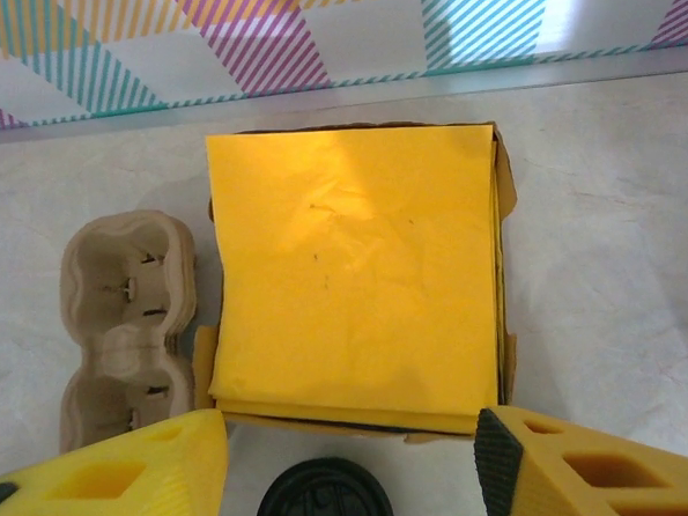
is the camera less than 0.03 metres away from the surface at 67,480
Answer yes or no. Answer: No.
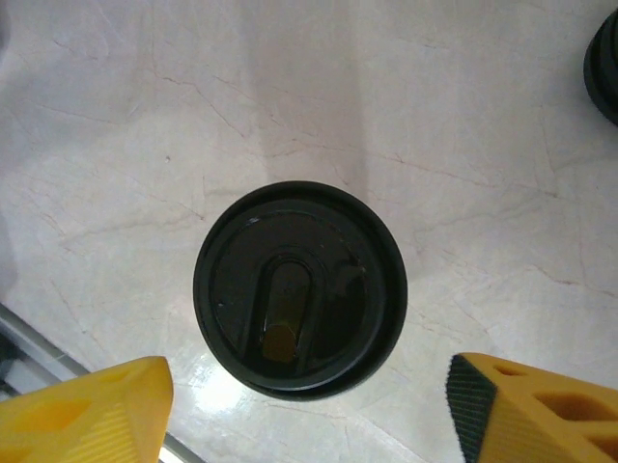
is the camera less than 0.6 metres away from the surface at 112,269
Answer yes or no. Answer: Yes.
